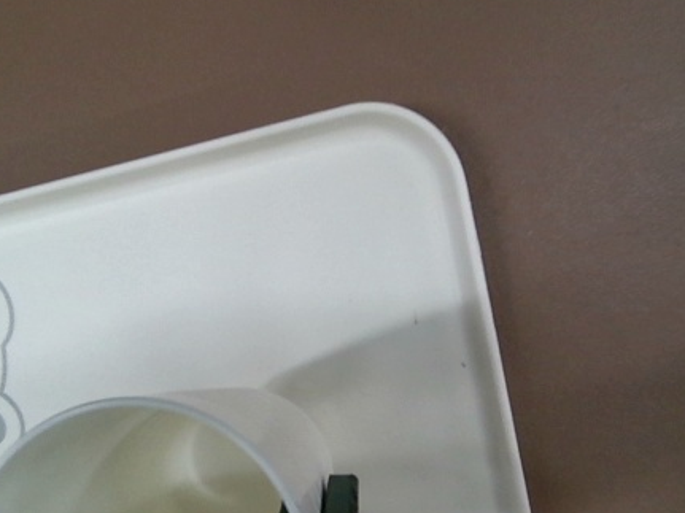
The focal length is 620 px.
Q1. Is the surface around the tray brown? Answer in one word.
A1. Yes

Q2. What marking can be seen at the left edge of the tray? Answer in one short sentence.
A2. Part of a grey curved line drawing is visible there.

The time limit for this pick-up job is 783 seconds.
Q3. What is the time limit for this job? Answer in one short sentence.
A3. The time limit is 783 seconds.

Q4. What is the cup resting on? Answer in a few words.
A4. A white tray

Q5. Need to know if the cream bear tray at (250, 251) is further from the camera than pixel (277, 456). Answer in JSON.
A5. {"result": true}

